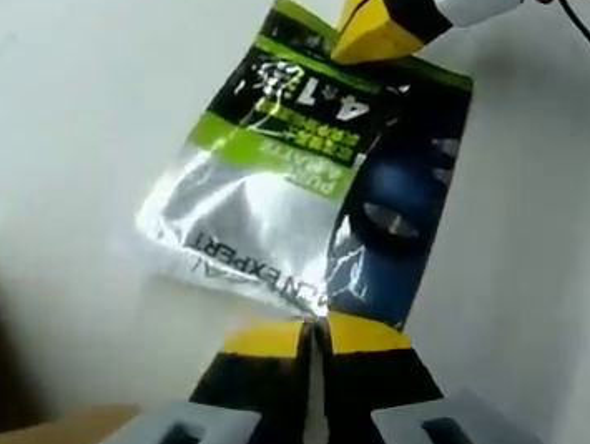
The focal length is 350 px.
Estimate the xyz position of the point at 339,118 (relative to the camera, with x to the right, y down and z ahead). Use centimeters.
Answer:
(2.1, -4.9, 16.1)

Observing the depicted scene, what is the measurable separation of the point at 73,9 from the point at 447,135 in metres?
0.319

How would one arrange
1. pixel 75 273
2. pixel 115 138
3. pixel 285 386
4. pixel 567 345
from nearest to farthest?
pixel 285 386 → pixel 567 345 → pixel 75 273 → pixel 115 138

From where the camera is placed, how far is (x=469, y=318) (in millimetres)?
135

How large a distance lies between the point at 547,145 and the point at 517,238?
0.062m

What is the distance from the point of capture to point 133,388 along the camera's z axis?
13.5 cm

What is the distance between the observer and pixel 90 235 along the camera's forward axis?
15.9 cm

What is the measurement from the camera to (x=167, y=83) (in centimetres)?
18.4

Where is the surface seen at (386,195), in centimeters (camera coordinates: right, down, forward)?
(4.0, -1.1, 15.0)

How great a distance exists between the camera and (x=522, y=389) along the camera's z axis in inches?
4.80

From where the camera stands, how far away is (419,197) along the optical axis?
5.90 inches

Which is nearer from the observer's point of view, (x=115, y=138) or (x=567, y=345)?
(x=567, y=345)

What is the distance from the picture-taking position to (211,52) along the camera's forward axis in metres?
0.189

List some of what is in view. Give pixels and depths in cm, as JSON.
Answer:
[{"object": "table", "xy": [88, 80], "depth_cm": 19.2}, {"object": "foil pouch", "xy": [313, 188], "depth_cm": 15.2}]

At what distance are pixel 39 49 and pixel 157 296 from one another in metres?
0.241

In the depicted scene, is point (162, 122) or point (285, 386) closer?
point (285, 386)

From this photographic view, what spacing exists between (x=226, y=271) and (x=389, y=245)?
0.226ft

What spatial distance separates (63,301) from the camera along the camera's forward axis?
149 millimetres
